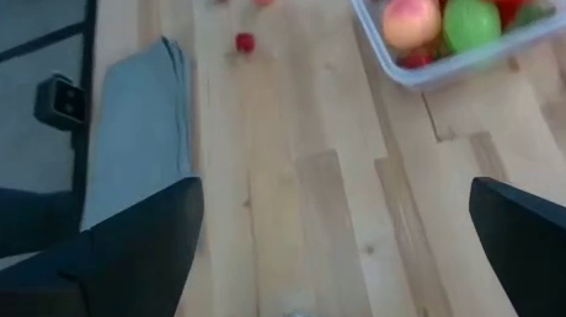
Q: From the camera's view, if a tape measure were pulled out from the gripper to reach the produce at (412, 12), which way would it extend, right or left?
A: Right.
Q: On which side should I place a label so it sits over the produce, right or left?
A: Right.
